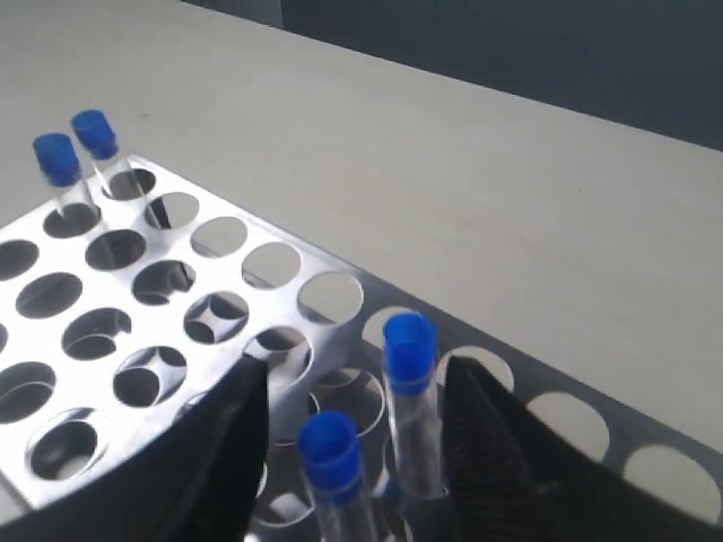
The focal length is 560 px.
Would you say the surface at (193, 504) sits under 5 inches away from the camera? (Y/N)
Y

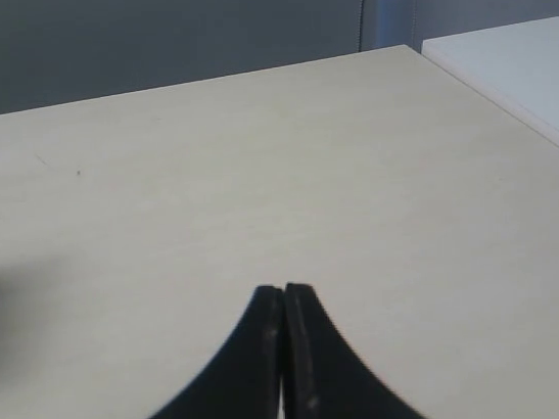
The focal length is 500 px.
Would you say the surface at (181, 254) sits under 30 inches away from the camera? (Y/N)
Y

